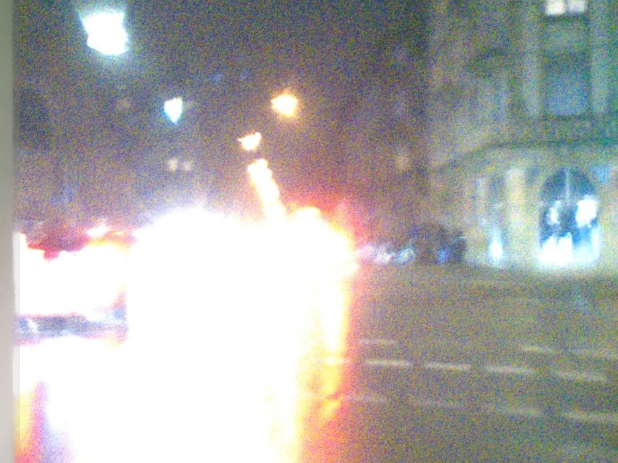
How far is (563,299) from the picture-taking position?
4015cm

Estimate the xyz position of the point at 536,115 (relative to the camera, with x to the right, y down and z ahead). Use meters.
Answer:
(8.60, -4.18, 40.18)

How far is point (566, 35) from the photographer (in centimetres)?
4006

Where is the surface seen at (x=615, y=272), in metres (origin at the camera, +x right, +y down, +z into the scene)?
(11.38, 1.46, 39.45)

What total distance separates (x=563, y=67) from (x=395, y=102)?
35765 mm

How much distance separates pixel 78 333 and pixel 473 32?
1455 inches

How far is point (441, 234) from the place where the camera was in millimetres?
49828

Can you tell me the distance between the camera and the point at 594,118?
39.4 metres

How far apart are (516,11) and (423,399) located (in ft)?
112

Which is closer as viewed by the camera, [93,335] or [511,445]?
[511,445]

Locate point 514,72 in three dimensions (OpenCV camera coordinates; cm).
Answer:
(791, -582, 4078)

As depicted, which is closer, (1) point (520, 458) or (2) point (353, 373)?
(1) point (520, 458)

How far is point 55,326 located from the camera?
16.3 m

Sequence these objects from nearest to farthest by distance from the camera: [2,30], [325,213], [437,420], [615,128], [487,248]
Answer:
[437,420]
[325,213]
[615,128]
[487,248]
[2,30]

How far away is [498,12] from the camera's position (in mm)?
44433

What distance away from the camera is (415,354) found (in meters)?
11.4

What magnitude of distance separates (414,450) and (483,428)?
93 cm

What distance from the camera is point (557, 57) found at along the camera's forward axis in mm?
40353

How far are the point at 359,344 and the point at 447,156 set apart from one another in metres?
39.9

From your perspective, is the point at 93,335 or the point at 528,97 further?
the point at 528,97

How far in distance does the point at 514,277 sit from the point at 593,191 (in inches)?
170

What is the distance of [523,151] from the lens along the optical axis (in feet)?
133

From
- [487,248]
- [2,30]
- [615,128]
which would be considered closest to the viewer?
[615,128]
